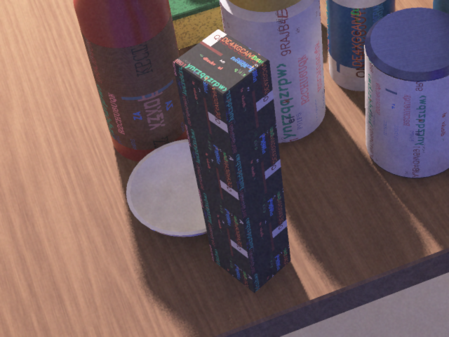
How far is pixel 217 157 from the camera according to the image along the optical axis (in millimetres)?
640

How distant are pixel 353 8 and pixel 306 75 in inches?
2.57

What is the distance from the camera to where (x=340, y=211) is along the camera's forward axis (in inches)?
30.35

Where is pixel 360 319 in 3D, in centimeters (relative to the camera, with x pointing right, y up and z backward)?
(21.7, -23.9, -165.7)

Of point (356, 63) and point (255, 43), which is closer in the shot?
point (255, 43)

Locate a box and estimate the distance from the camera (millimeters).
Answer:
(235,156), 624 millimeters

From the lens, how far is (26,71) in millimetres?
910

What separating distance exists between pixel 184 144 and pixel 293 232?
111 millimetres

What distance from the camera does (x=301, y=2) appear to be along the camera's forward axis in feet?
2.376

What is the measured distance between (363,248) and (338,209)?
0.040 meters

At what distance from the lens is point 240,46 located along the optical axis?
0.608 meters

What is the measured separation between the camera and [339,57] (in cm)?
83.1

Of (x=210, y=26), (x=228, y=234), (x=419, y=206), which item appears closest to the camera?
(x=228, y=234)

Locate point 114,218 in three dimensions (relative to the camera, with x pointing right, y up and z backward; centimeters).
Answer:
(-8.4, -3.8, -79.0)

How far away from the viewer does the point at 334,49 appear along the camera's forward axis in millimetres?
831

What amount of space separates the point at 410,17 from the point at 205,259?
226 mm

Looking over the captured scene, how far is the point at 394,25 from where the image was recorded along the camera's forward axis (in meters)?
0.734

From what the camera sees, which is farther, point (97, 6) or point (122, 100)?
point (122, 100)
